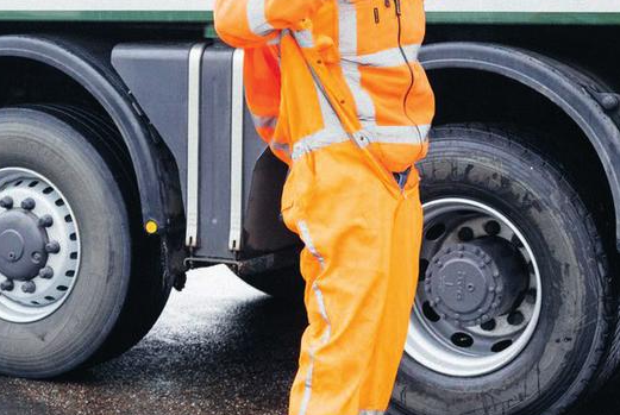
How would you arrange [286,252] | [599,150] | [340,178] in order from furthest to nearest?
[286,252], [599,150], [340,178]

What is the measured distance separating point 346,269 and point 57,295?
227cm

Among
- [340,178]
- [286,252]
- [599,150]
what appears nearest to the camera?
[340,178]

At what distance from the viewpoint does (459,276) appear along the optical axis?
16.7ft

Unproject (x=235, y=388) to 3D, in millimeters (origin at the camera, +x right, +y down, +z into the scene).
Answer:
(-283, 685, 6013)

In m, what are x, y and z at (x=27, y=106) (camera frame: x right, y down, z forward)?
(-1.07, -0.38, 6.06)

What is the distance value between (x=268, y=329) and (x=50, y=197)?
1.45 meters

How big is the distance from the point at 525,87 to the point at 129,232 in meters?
1.59

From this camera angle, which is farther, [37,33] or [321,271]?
[37,33]

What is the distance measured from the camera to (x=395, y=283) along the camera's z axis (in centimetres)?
413

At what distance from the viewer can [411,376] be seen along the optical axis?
524 centimetres

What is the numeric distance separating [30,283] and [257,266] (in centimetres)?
100

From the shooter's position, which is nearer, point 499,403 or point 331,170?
point 331,170

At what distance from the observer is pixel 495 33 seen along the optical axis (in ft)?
16.9

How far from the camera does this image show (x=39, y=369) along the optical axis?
19.8 ft

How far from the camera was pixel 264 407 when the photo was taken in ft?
18.8

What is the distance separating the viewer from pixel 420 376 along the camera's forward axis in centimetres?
522

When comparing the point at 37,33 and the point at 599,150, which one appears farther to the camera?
the point at 37,33

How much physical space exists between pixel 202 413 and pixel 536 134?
61.6 inches

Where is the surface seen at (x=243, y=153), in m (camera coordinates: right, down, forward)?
(-0.23, -0.18, 5.45)

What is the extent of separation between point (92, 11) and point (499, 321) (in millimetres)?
1824

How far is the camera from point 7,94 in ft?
20.9

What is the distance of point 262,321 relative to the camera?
286 inches
